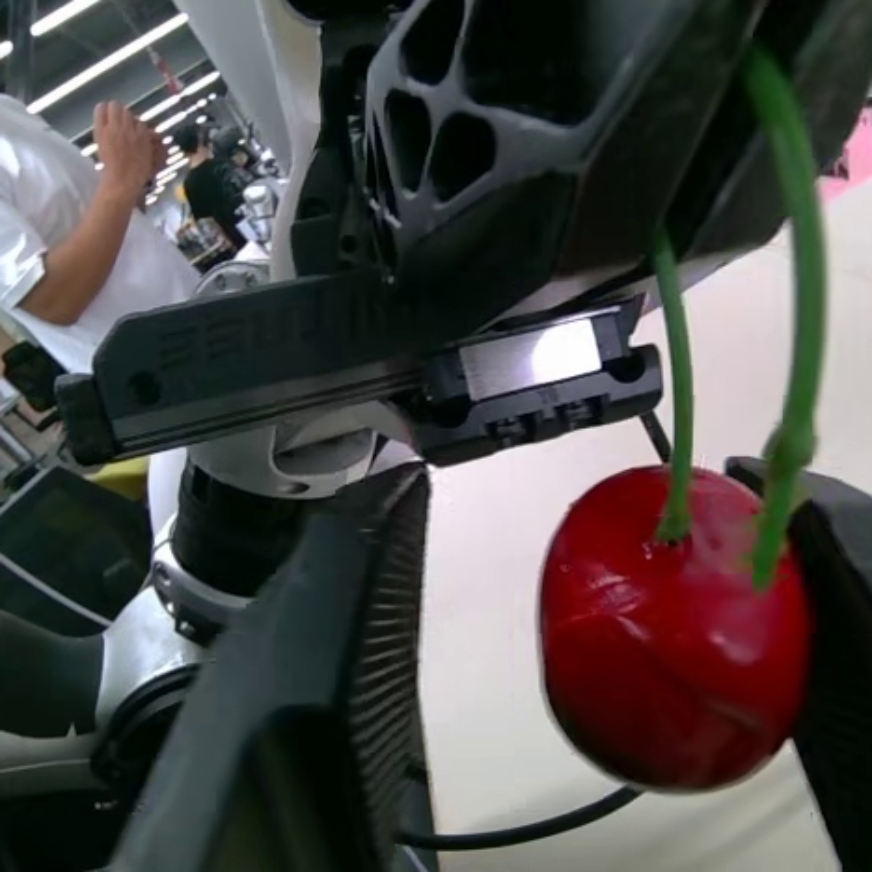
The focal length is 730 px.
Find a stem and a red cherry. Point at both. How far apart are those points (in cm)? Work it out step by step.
Stem: at (677, 517), depth: about 7.0 cm
Red cherry: at (673, 662), depth: about 6.4 cm
Gap in the image plane: about 1.2 cm
Depth gap = 7.0 - 6.4 = 0.6 cm
Total distance = sqrt(gap in the image plane^2 + depth gap^2) = sqrt(1.2^2 + 0.6^2) = 1.3 cm
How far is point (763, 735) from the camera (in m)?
0.065
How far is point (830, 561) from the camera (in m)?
0.070
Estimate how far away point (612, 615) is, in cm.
6.7
